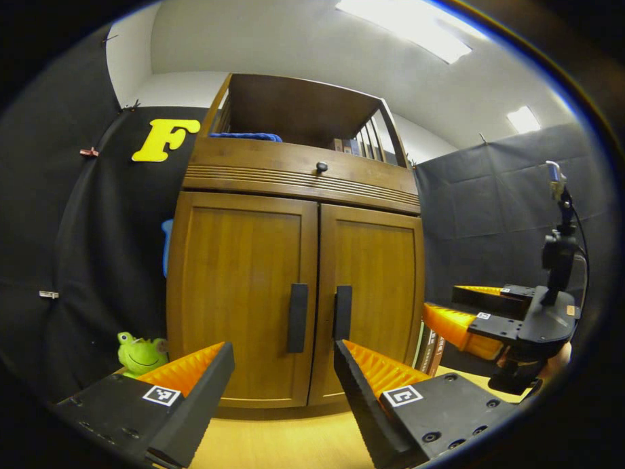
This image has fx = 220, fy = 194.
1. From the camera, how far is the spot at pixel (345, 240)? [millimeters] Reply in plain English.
From where the picture was taken, the spot at pixel (345, 240) is about 452 millimeters away.
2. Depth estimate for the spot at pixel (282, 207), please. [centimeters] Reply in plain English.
From where the picture was taken, the spot at pixel (282, 207) is about 42.8 centimeters away.
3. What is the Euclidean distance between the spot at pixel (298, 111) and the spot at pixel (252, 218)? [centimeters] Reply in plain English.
The vector from the spot at pixel (298, 111) to the spot at pixel (252, 218) has a length of 69.3 centimeters.
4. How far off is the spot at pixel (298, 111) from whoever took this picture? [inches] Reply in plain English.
Seen from the camera, the spot at pixel (298, 111) lies at a depth of 31.4 inches.
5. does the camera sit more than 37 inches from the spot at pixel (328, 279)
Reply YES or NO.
NO.
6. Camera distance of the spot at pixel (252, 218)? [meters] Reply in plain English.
Relative to the camera, the spot at pixel (252, 218) sits at a depth of 0.405 meters.
